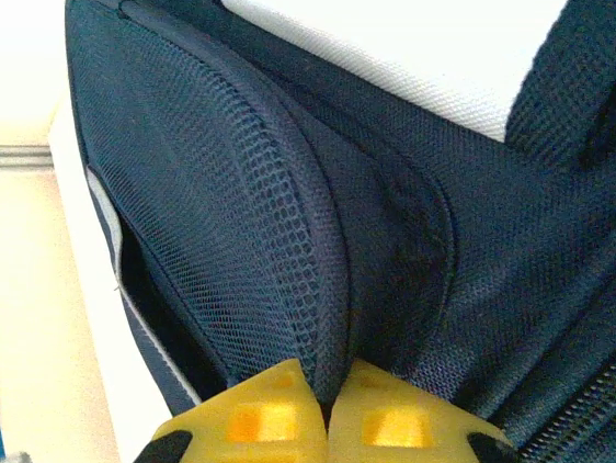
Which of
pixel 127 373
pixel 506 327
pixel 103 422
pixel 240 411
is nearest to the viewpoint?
pixel 240 411

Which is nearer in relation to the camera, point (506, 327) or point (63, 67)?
point (506, 327)

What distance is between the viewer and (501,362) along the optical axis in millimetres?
98

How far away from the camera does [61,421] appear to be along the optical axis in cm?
67.4

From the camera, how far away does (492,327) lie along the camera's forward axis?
0.322 ft

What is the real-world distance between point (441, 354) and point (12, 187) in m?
0.831

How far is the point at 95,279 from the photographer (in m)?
0.625

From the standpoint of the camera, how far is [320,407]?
71 millimetres

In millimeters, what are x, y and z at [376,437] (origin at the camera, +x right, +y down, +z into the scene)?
(11, 34, 70)

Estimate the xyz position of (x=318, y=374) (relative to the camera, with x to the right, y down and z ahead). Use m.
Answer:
(0.002, 0.027, 0.081)

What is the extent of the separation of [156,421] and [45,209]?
1.486 feet

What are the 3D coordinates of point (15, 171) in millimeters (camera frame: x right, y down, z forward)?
(-498, -102, 745)

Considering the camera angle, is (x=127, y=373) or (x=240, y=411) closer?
(x=240, y=411)

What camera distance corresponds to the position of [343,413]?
69mm

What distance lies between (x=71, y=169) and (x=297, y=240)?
0.661 metres

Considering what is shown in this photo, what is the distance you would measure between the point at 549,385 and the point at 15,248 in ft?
2.667

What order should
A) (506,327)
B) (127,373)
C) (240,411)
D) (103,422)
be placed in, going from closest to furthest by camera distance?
(240,411) < (506,327) < (127,373) < (103,422)

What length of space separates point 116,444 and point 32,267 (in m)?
0.319

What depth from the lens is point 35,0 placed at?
18.58 inches

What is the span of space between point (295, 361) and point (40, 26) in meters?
0.584

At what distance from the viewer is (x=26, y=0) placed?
469 mm

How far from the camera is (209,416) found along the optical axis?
0.224 feet

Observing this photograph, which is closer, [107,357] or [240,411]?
[240,411]
